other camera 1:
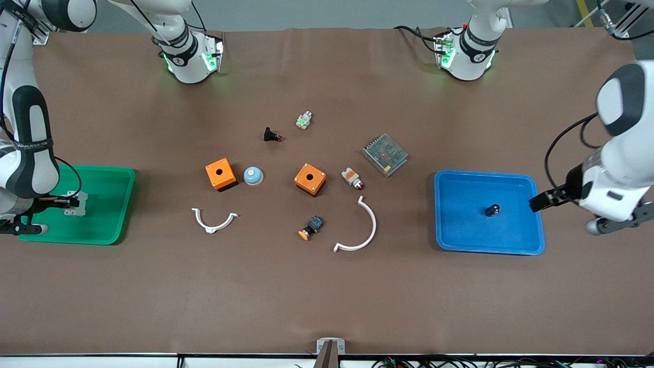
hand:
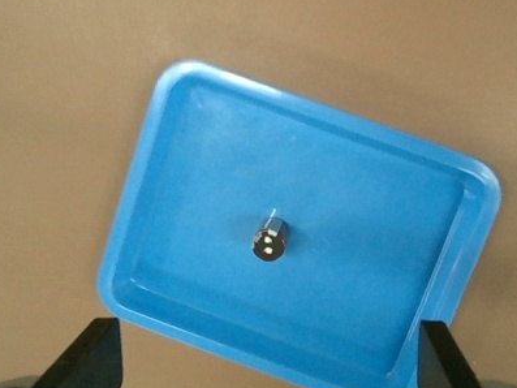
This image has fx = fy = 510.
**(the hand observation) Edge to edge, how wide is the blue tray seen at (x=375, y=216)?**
33.5 centimeters

